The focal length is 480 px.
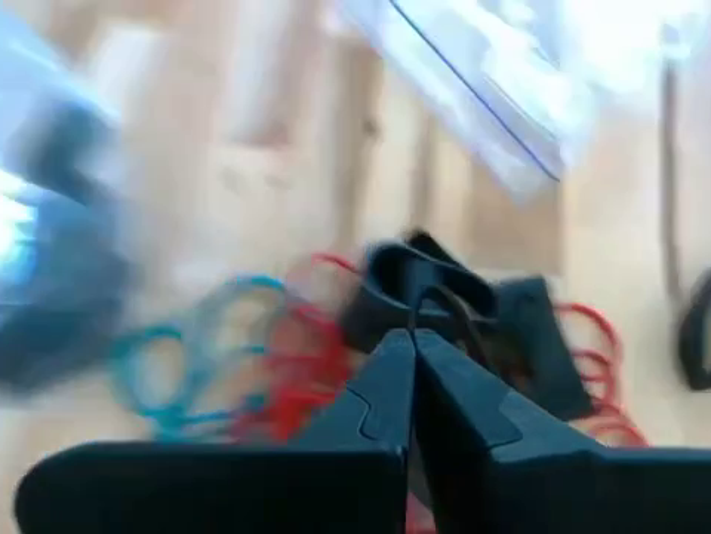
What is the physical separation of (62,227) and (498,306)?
21.3 centimetres

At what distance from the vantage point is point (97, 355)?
217mm

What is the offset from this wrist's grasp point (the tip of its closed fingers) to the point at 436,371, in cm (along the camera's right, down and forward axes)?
(0.2, -0.2, -2.8)

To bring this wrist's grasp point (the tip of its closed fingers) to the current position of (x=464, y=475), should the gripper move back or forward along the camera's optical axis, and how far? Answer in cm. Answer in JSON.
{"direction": "back", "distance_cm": 4.3}

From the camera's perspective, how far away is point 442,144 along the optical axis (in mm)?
239

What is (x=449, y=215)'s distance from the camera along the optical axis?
0.23 metres

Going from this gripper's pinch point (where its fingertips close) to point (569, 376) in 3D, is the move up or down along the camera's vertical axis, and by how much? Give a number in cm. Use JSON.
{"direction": "down", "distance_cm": 2.1}

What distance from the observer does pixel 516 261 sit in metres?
0.21

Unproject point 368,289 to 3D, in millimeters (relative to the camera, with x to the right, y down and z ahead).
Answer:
(4, 8, 171)

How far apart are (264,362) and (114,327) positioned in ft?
0.24

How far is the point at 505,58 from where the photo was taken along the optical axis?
0.25 m

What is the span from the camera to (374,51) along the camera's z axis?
0.26 meters

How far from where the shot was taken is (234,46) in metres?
0.27

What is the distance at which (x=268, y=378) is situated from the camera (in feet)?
0.67

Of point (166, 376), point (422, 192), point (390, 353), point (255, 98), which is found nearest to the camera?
point (390, 353)

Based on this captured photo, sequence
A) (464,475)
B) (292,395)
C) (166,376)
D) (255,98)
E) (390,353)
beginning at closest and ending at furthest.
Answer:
(464,475)
(390,353)
(292,395)
(166,376)
(255,98)

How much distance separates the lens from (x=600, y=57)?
0.816 feet

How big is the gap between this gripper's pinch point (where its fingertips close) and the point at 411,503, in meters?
0.09

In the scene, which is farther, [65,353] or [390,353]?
[65,353]

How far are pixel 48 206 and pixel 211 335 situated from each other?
11.6 cm

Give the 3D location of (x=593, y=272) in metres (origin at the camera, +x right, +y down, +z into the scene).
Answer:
(0.105, 0.002, 0.210)

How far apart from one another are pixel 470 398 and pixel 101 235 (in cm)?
22.4

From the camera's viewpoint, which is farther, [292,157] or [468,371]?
[292,157]

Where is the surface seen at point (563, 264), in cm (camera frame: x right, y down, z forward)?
(9.3, -0.1, 21.3)

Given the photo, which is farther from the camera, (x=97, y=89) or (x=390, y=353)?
(x=97, y=89)

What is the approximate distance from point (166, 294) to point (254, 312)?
43 millimetres

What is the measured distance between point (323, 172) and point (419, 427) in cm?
17.2
